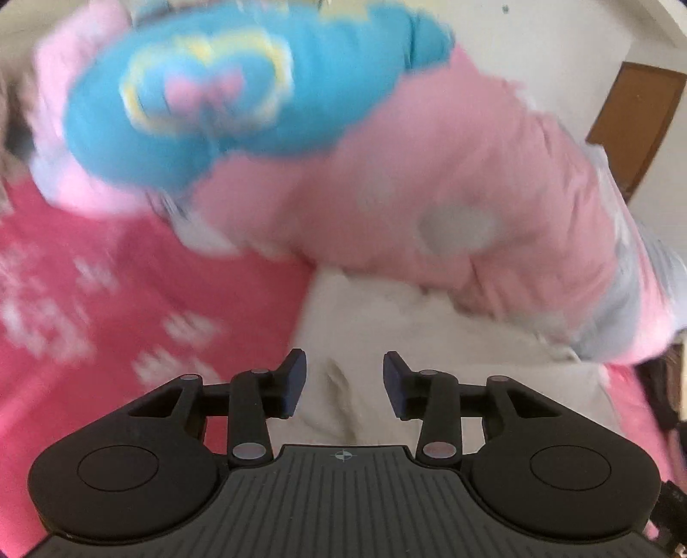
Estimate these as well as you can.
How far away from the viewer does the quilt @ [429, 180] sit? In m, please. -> 0.276
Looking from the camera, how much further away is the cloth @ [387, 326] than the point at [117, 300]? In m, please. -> 0.101
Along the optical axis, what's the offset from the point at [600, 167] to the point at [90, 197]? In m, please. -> -0.089
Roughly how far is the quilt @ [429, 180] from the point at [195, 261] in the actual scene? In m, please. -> 0.244
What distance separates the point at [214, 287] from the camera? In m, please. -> 0.292
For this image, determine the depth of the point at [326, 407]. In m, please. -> 0.226
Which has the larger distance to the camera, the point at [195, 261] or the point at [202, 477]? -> point at [195, 261]
